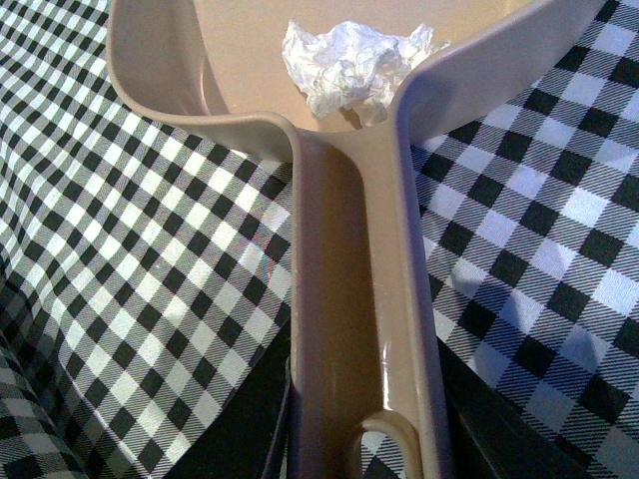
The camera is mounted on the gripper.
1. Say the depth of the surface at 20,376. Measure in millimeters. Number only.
186
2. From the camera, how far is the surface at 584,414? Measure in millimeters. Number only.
120
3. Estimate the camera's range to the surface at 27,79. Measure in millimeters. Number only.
298
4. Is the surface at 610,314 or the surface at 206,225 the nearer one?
surface at 610,314
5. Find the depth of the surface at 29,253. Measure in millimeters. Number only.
237
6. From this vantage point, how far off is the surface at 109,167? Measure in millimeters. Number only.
236
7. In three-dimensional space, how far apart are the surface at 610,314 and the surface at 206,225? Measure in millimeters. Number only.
167
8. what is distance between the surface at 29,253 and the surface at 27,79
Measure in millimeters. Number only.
152
